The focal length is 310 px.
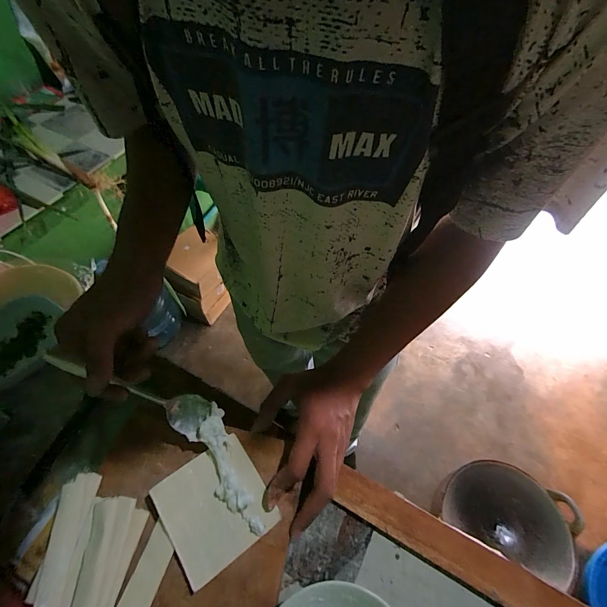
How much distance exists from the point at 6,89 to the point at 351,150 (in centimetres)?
102.0

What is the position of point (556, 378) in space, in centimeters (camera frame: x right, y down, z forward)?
(104.5, 31.0, 127.5)

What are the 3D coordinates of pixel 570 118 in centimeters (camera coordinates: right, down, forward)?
(17.4, -12.0, 20.0)

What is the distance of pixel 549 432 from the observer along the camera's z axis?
3.993 ft

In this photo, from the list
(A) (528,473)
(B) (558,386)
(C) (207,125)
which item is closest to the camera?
(C) (207,125)

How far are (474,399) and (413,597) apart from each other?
1.09m

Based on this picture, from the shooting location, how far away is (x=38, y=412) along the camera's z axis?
1.210 feet

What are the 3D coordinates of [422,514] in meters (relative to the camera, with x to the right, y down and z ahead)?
(0.129, 0.228, 0.334)

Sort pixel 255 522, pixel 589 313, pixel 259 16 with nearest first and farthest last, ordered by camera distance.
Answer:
pixel 259 16 < pixel 255 522 < pixel 589 313

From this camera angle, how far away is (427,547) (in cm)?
32.3

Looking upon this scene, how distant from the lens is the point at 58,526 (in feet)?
0.99

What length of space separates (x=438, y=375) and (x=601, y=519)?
0.67 meters

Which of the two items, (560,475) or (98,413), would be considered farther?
(560,475)

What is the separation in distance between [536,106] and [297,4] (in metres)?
0.15

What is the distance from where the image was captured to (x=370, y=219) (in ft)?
0.89

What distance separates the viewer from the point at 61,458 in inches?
13.93

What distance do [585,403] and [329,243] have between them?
5.116ft

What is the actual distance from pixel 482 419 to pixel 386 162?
1.29 m

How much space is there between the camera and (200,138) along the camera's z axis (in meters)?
0.25

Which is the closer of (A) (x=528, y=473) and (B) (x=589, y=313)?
(A) (x=528, y=473)

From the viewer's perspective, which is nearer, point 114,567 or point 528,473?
point 114,567

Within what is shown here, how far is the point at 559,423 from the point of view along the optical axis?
4.041 ft

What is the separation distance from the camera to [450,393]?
125.8 cm
